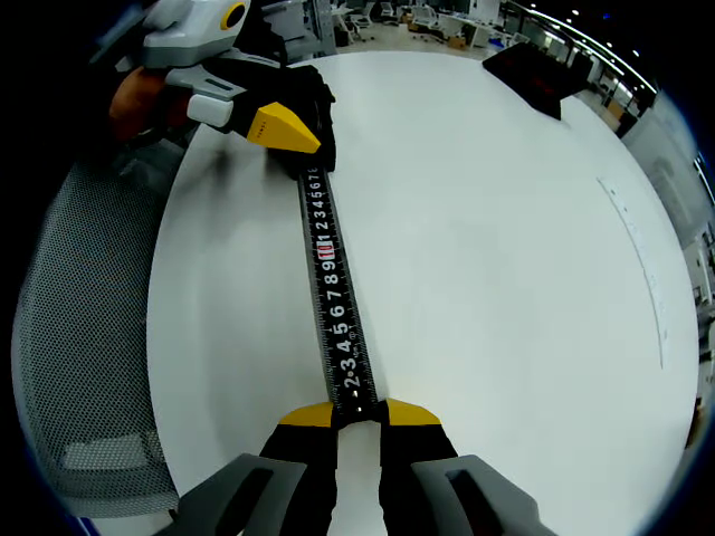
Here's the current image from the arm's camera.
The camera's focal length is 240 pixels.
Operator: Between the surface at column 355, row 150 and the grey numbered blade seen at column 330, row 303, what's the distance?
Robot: 5.8 in
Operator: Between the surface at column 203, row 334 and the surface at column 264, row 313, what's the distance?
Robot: 2.1 in
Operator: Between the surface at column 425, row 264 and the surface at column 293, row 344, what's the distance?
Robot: 3.9 in
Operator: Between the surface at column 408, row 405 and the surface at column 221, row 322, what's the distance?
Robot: 5.1 in
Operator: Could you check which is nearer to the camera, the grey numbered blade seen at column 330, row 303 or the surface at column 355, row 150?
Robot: the grey numbered blade seen at column 330, row 303
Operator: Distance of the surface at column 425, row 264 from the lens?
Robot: 6.0 in
